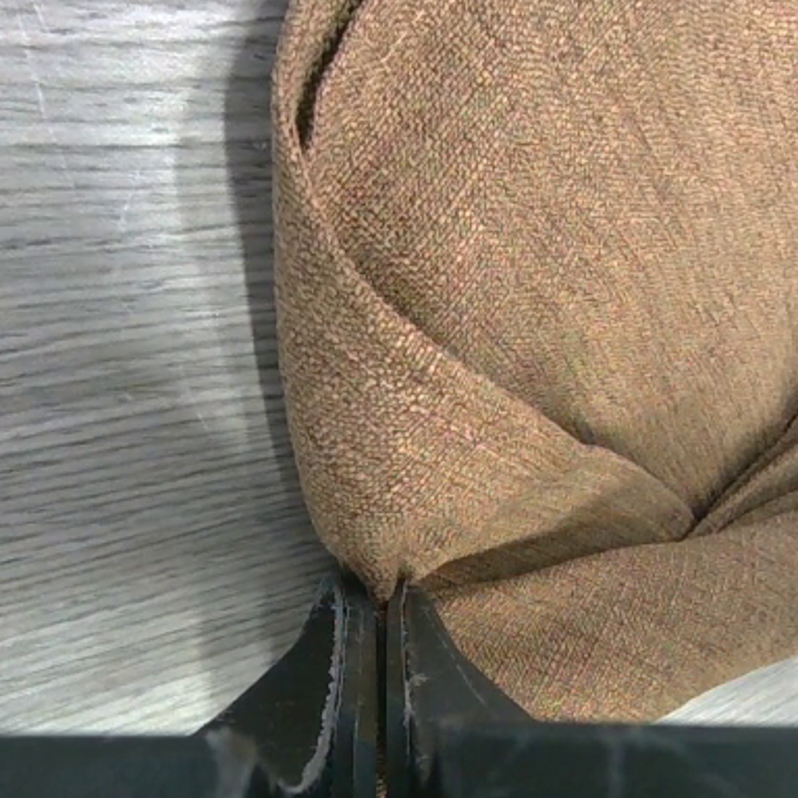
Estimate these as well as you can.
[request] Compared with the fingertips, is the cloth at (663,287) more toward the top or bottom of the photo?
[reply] Top
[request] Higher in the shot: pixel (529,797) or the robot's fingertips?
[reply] The robot's fingertips
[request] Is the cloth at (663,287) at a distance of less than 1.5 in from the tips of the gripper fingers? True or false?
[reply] False
